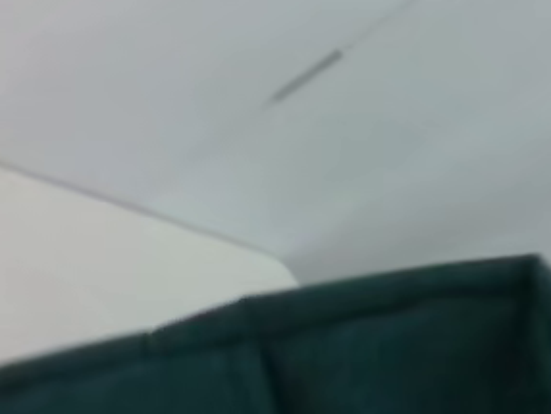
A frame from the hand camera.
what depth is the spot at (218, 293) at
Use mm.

714 millimeters

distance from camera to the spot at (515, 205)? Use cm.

101.1 centimeters

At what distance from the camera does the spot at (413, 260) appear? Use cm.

101.8 centimeters

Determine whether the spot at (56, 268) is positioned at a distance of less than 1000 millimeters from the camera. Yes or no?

yes

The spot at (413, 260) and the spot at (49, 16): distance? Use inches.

23.5 inches

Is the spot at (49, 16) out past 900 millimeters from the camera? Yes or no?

no

